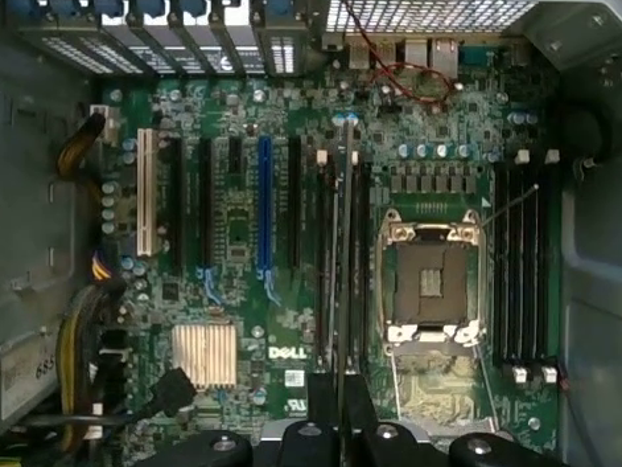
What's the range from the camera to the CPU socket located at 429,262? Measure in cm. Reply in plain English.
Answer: Roughly 36.5 centimetres.
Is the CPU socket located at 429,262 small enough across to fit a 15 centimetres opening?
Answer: Yes.
